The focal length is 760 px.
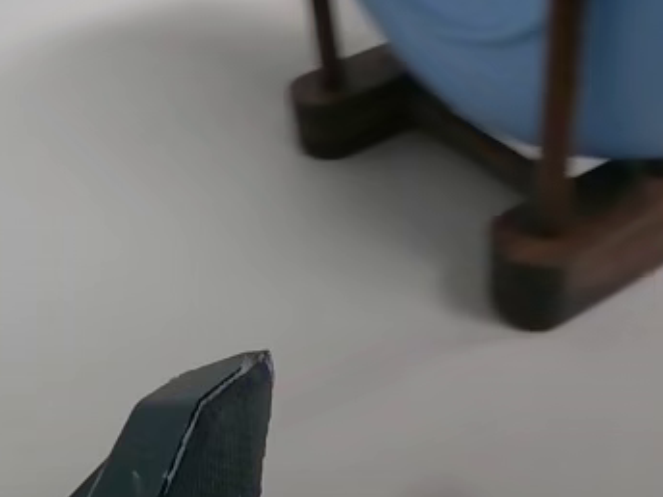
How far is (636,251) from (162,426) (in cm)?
13.9

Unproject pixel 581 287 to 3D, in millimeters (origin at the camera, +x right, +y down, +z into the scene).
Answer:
(58, 9, 171)

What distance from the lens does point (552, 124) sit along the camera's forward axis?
150 millimetres

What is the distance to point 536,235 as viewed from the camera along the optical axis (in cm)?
16.7

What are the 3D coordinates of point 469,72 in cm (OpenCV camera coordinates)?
(3.2, -4.1, 17.7)

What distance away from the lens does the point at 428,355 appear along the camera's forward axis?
0.177 meters

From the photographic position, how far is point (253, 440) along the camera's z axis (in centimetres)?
9.6

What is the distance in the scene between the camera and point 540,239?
0.167 meters

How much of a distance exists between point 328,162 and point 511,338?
0.297 feet

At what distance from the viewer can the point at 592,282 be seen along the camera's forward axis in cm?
17.4

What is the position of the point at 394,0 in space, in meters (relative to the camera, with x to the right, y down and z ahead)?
(0.015, -0.059, 0.185)

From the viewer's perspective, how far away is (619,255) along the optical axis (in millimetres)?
174

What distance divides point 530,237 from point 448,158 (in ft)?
0.235

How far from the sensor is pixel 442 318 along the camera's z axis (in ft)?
0.609

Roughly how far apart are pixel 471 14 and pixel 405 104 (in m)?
0.072

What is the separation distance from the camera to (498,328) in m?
0.181
